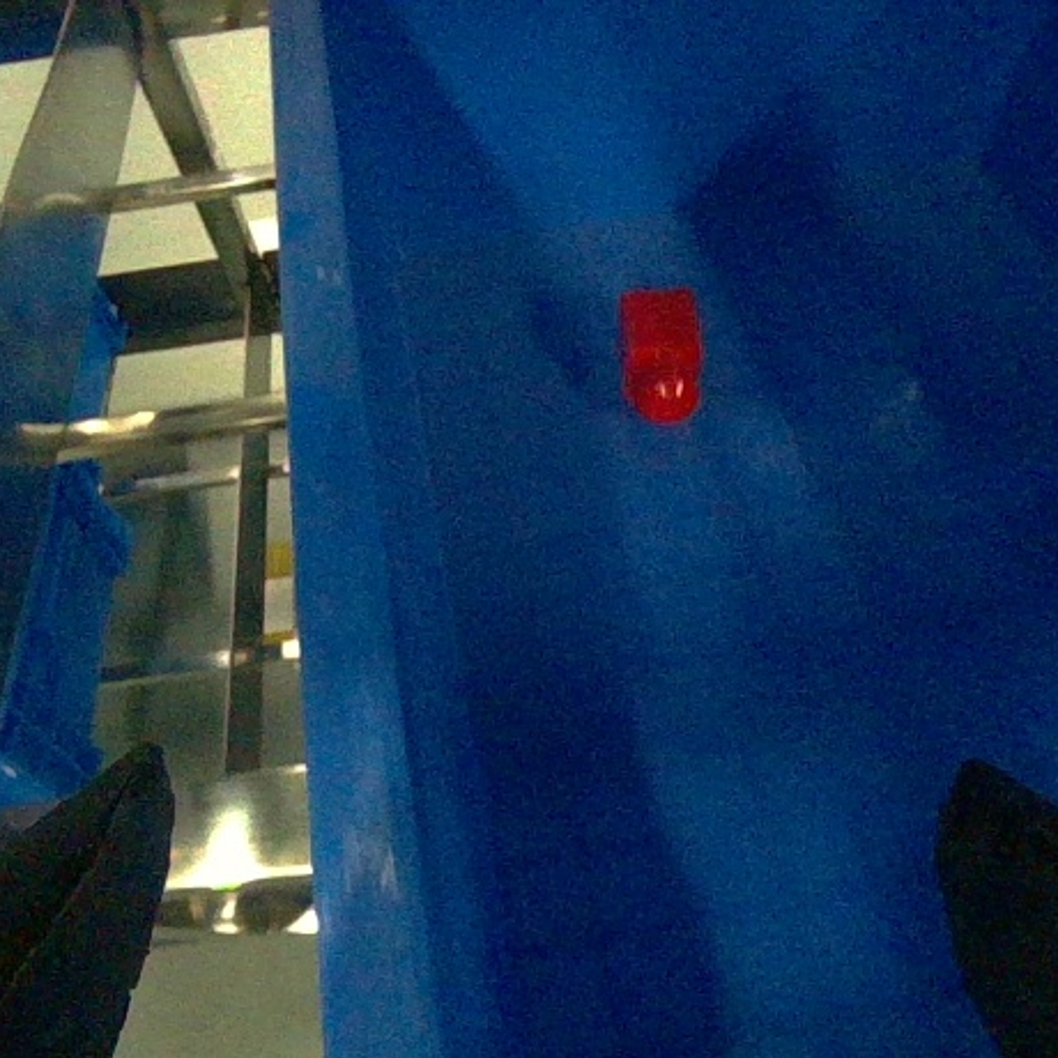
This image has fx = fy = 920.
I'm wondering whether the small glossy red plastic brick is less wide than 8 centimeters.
Yep.

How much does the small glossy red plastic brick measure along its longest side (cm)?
6 centimeters.

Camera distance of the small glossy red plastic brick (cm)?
39 centimeters.

